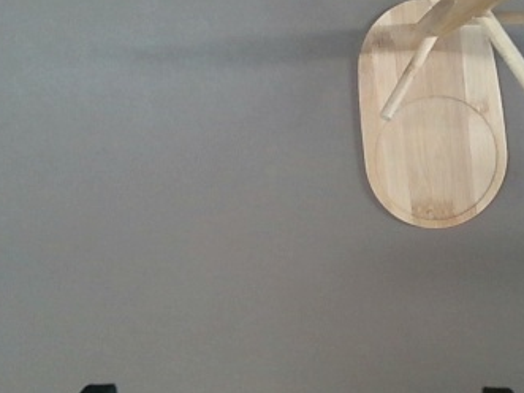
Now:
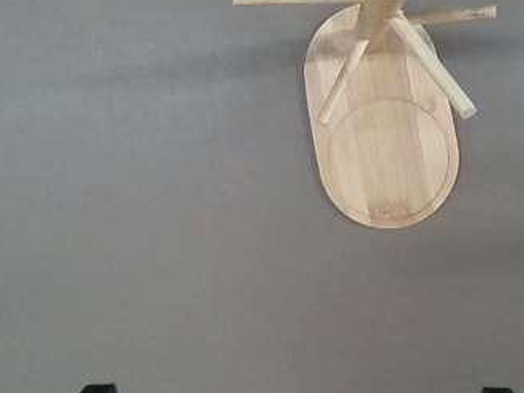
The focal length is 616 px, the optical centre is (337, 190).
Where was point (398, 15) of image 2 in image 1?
[487, 13]
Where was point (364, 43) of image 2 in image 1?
[433, 39]
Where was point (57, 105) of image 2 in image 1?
[104, 77]
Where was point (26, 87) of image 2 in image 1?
[73, 57]
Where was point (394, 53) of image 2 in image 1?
[451, 51]
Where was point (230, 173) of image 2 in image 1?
[274, 160]
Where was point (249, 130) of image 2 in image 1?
[296, 118]
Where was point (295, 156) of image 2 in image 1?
[341, 147]
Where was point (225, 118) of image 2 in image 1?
[273, 103]
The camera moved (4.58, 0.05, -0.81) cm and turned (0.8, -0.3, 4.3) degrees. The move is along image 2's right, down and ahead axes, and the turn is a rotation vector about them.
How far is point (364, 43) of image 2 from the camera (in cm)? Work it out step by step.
Match in image 1: (433, 39)
Lens distortion: small
Corrected for the turn = (433, 39) rotated by (-0.8, 0.3, -4.3) degrees = (425, 41)
Parallax in x = 425 - 364 = 61 px
Pixels from centre = 425 - 337 = 88 px
Depth = (focal length * move right - pixels from centre * move ahead) / parallax = (616 * 4.58 - 88 * (-0.81)) / 61 = (2821.28 - (-71.28)) / 61 = 2892.56 / 61 = 47.4 cm
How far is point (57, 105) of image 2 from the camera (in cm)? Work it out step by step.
Match in image 1: (104, 77)
Lens distortion: small
Corrected for the turn = (104, 77) rotated by (-0.8, 0.3, -4.3) degrees = (101, 104)
Parallax in x = 101 - 57 = 44 px
Pixels from centre = 101 - 337 = -236 px
Depth = (focal length * move right - pixels from centre * move ahead) / parallax = (616 * 4.58 - (-236) * (-0.81)) / 44 = (2821.28 - 191.16) / 44 = 2630.12 / 44 = 59.8 cm
